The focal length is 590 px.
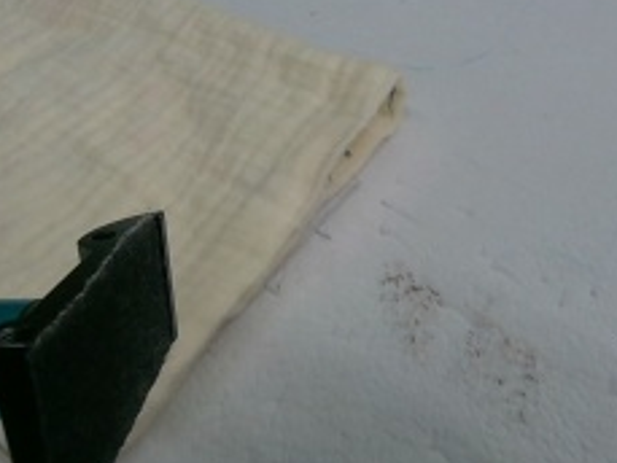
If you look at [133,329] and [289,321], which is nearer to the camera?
[133,329]

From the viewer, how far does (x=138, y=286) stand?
92 mm

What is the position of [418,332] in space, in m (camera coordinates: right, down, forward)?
(0.029, 0.027, 0.153)

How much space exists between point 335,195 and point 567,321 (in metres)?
0.077

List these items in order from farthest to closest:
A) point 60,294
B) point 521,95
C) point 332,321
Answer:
point 521,95 > point 332,321 > point 60,294

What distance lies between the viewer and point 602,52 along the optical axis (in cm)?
22.7

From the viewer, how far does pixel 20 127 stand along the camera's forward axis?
8.30 inches

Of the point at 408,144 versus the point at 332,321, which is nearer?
the point at 332,321

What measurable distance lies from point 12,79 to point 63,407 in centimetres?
19.6

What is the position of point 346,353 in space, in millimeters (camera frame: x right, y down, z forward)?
(10, 31, 151)

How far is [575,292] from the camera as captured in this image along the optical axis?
0.159m

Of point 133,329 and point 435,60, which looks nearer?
point 133,329

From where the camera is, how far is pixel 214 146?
20.1 cm

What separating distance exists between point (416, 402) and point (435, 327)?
0.071 ft

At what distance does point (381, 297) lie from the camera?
161 mm

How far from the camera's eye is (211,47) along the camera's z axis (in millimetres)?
237

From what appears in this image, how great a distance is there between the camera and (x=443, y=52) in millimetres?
230

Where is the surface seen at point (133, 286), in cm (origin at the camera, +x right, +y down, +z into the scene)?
(-2.6, 0.8, 9.0)

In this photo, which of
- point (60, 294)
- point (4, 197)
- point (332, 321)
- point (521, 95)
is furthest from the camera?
point (521, 95)

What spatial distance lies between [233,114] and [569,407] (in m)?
0.143

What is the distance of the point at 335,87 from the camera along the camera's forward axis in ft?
0.710

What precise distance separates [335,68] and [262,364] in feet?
0.395
